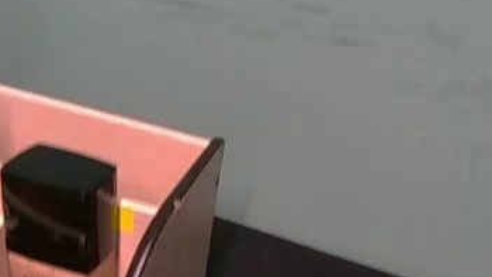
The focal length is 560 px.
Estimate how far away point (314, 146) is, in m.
0.428
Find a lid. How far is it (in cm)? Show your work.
Pixel: (59, 200)
Opposite edges: (57, 147), (61, 267)
Size in the image = sqrt((61 - 57)^2 + (267 - 147)^2) = 120 px
Real size: about 4.8 cm
Distance from the camera = focal length * real size / size in the image = 560 * 4.8 / 120 = 22.4 cm
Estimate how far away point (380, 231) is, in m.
0.448
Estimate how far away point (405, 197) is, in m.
0.428
